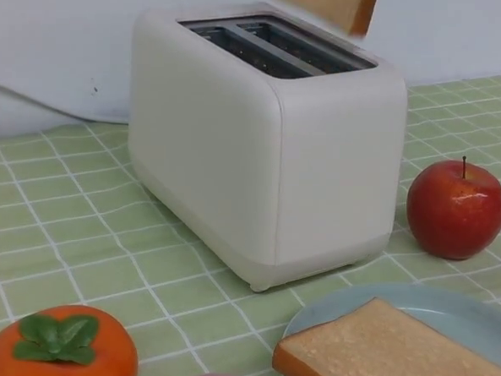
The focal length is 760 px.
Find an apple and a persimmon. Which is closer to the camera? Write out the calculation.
Apple: at (458, 207), depth ≈ 60.1 cm
Persimmon: at (56, 372), depth ≈ 39.6 cm
Comparison: 39.6 < 60.1
Answer: persimmon
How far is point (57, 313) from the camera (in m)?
0.44
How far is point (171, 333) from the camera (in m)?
0.52
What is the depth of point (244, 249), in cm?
53.5
